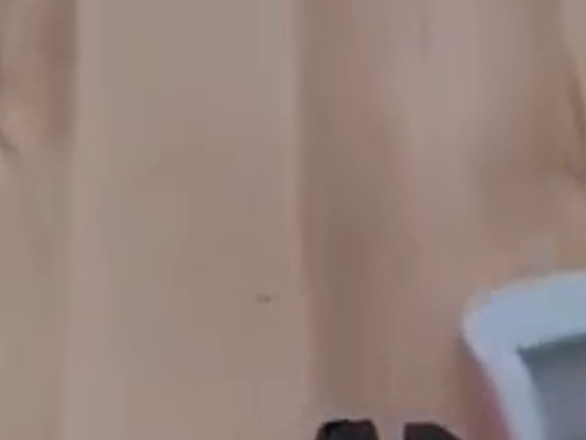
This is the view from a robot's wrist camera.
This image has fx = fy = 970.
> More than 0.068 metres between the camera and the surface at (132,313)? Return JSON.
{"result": true}
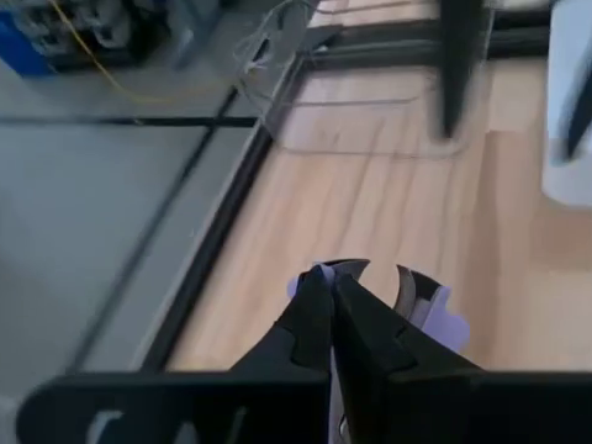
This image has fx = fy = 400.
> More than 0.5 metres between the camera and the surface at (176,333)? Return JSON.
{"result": false}
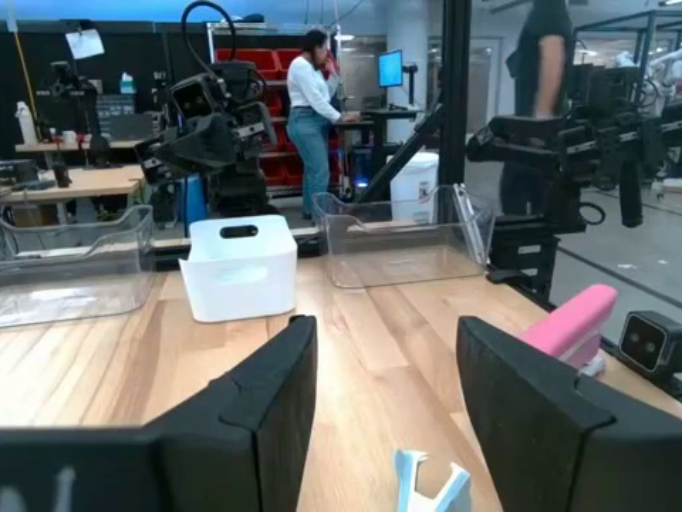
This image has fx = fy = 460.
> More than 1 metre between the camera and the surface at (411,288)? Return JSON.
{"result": false}
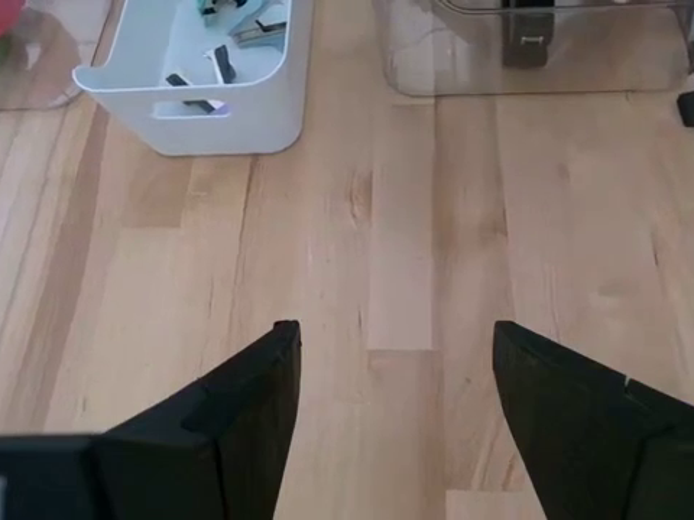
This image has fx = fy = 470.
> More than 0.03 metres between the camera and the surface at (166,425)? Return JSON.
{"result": true}
